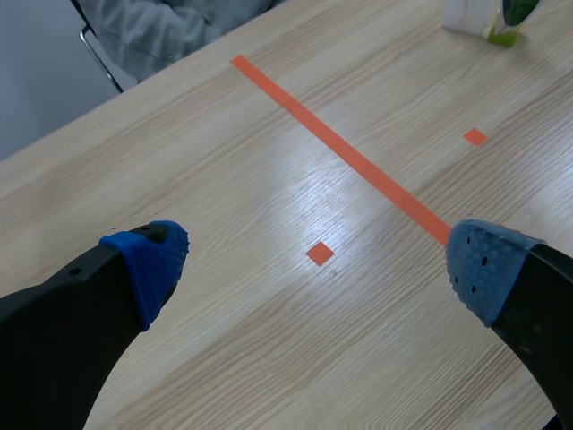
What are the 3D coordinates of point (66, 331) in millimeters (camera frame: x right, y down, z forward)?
(-45, 22, 70)

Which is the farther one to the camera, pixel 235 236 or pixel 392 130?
pixel 392 130

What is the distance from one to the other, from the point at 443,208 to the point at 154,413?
32.1 centimetres

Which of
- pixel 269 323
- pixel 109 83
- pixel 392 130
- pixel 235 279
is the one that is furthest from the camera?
pixel 109 83

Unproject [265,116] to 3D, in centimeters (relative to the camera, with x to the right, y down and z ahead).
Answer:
(-3.0, -13.3, 44.1)

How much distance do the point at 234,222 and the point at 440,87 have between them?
0.294 m

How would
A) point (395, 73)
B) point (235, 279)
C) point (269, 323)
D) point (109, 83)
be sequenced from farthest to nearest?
point (109, 83) → point (395, 73) → point (235, 279) → point (269, 323)

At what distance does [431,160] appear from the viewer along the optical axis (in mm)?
371

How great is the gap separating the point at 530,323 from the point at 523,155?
0.346 meters

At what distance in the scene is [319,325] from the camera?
0.308m

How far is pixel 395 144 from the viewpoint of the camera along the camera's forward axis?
15.32 inches

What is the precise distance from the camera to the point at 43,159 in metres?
0.465

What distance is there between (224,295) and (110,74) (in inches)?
28.72

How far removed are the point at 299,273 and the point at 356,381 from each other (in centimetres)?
10.5

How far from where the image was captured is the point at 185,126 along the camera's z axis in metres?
0.453

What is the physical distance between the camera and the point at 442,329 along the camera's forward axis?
291mm

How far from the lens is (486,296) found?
0.093m

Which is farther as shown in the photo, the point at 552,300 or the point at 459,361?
the point at 459,361

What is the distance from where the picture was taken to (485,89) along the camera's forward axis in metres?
0.408

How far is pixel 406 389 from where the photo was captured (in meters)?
0.274

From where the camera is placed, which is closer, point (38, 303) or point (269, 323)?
point (38, 303)

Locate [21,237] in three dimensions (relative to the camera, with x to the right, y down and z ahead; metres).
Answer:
(-0.313, 0.018, 0.406)

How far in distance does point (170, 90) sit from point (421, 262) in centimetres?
40.3
